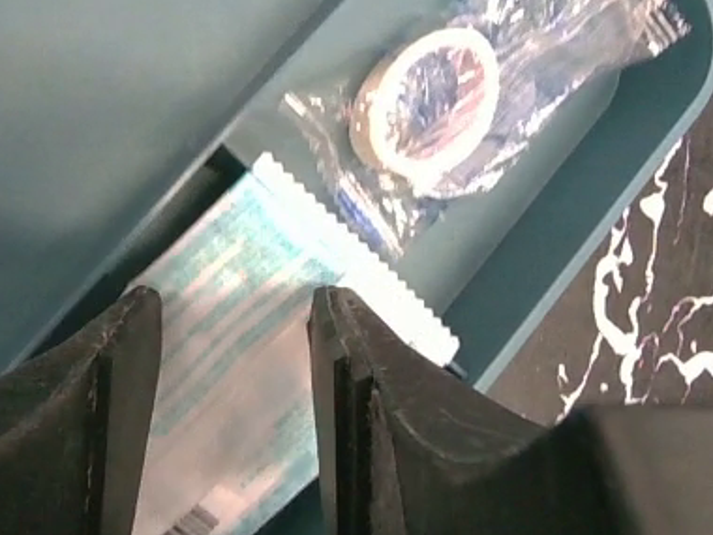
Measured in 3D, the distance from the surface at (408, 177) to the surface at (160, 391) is 7.3 centimeters.
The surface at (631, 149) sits 18.3 centimeters from the camera.
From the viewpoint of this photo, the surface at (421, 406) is 8.6 centimeters away.
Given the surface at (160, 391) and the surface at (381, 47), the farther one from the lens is the surface at (381, 47).
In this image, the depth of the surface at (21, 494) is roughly 6.1 centimeters.
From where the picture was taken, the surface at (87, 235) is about 15.2 centimeters away.
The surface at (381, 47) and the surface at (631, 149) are 6.5 centimeters apart.
